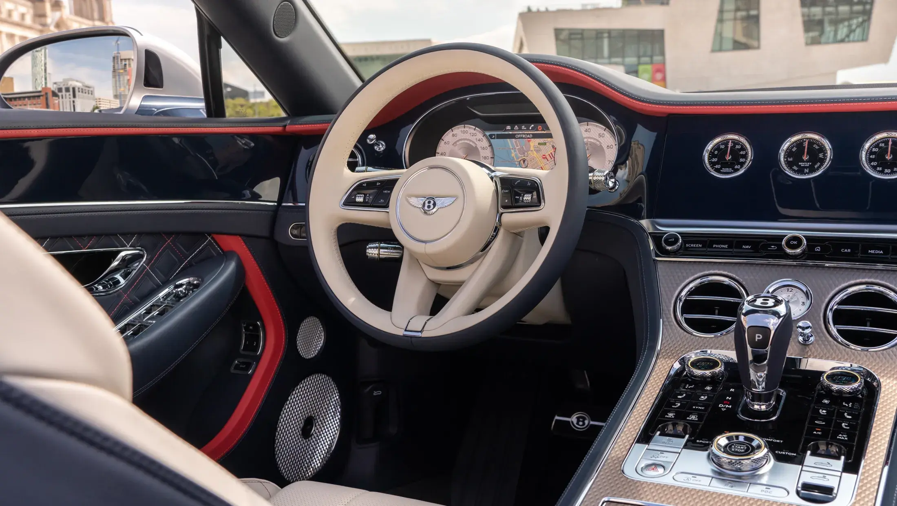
[request] Check whether the width of the air vent at (710, 306) is under 5.7 centimeters.
[1] No [2] Yes
[reply] 1
[request] Edge to edge, how wide is the gear shift lever at (761, 347)?
[1] 21 centimeters [2] 10 centimeters [3] 5 centimeters
[reply] 3
[request] 20 centimeters wide hole, the steering wheel at (449, 210) pass or not
[1] Yes [2] No
[reply] 2
[request] The steering wheel at (449, 210) to the air vent at (710, 306), how far?
[1] 66 centimeters [2] 32 centimeters [3] 16 centimeters [4] 8 centimeters
[reply] 2
[request] Which is closer to where the photo was taken from, the air vent at (710, 306) or the gear shift lever at (761, 347)?
[1] the gear shift lever [2] the air vent
[reply] 1
